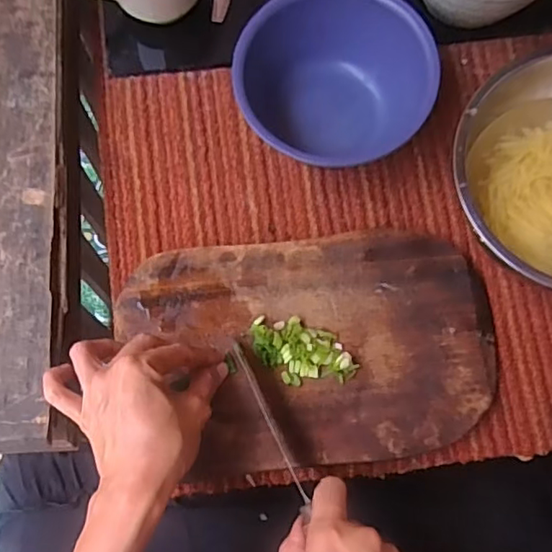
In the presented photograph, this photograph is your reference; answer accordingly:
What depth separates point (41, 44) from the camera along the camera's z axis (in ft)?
1.68

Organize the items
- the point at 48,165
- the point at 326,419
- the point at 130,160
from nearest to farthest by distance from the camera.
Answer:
the point at 326,419, the point at 48,165, the point at 130,160

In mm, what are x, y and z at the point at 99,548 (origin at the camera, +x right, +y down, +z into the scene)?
(-100, 155, 302)

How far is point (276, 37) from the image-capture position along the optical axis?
491 millimetres

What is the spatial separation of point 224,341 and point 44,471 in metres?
0.24

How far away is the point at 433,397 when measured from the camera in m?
0.43

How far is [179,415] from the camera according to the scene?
1.154 ft

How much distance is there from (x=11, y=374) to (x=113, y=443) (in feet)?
0.42

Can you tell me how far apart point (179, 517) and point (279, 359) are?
166 millimetres

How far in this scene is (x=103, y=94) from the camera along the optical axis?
21.54 inches

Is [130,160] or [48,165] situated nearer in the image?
[48,165]

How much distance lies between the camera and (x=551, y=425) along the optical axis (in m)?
0.44

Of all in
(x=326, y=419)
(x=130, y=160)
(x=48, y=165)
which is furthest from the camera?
(x=130, y=160)

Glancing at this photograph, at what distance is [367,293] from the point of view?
1.509 ft

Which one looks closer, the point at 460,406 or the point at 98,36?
the point at 460,406

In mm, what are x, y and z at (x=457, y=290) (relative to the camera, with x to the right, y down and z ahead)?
(142, 15, 460)

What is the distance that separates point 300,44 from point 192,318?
0.765ft

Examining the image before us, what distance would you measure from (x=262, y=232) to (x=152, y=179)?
0.353 ft

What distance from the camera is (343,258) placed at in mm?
471

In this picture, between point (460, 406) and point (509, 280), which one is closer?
point (460, 406)

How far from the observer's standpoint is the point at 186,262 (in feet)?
1.55

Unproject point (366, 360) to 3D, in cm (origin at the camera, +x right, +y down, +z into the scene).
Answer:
(6.9, 6.7, 43.9)

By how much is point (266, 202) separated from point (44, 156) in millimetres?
183
